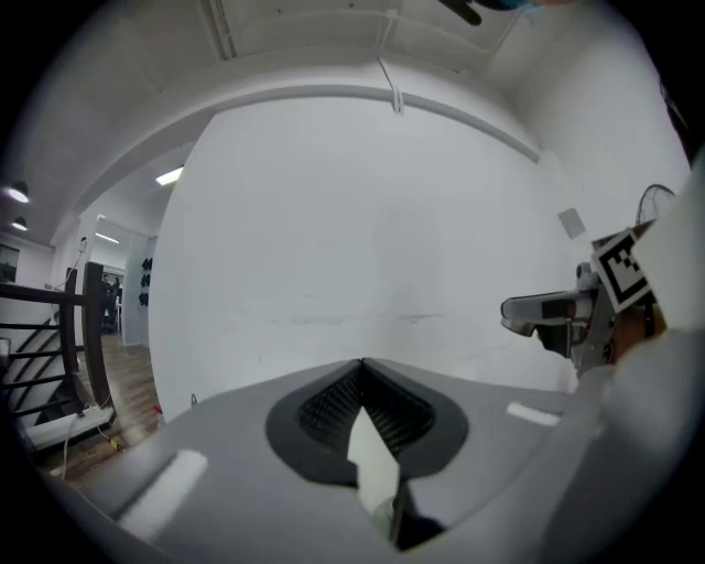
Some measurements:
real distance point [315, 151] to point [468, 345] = 0.872 m
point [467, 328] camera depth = 0.470 m
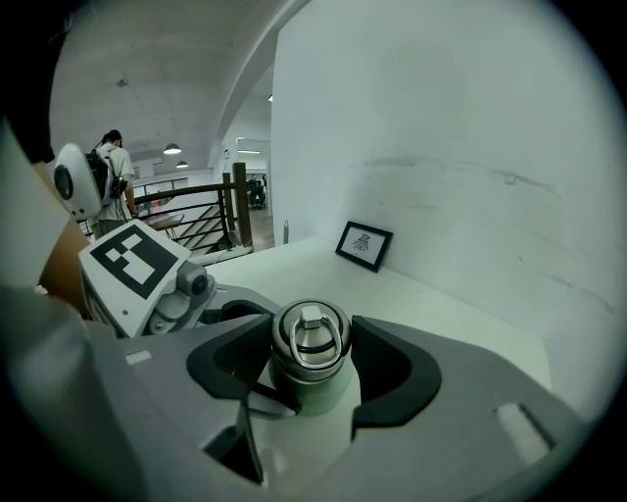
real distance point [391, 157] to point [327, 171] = 0.226 m
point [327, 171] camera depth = 0.479 m
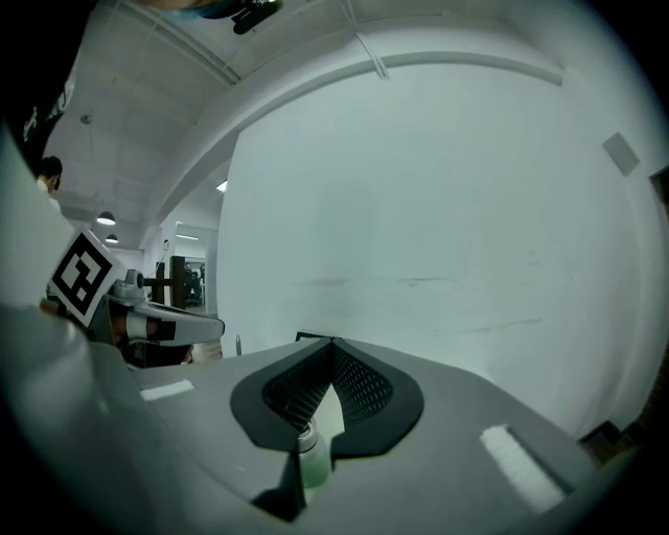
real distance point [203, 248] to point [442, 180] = 5.387 m
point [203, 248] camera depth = 3.806 m
